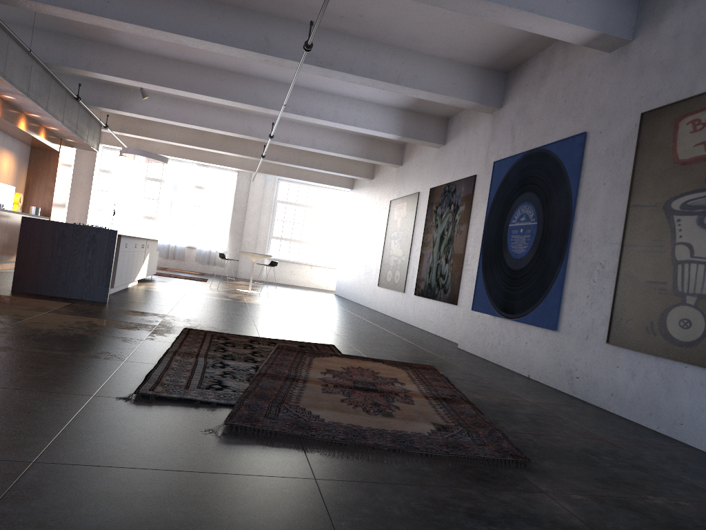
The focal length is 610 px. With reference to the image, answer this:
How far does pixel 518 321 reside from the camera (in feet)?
23.9

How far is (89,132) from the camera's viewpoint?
1304 cm

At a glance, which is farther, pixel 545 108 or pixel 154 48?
pixel 154 48

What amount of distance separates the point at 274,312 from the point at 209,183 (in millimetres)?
12504

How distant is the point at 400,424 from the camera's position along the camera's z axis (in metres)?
3.66

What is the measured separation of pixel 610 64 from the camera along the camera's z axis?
6.17m

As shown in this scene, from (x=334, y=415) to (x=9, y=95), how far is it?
8323 millimetres

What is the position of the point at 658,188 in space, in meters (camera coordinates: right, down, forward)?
(2.37, -0.77, 5.19)

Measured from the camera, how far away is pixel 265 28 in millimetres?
7817

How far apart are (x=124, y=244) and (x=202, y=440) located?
7.36m

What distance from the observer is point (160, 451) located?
2.67 meters

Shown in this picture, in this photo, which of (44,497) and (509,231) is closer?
(44,497)

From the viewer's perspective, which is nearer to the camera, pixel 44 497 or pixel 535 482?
pixel 44 497

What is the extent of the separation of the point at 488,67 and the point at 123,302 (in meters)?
5.99

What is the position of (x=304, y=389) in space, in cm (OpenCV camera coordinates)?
(-52, 78, 427)

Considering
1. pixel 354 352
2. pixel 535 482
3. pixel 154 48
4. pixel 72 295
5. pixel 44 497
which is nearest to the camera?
pixel 44 497

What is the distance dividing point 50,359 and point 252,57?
5217mm

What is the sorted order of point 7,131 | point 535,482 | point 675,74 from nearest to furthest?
point 535,482 < point 675,74 < point 7,131

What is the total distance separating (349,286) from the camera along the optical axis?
717 inches

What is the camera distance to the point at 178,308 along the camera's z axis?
338 inches

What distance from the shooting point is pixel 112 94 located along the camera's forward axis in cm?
1275

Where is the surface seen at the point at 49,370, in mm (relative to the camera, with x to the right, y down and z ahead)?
(-2081, 581, 3863)

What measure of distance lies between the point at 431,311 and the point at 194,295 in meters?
4.42
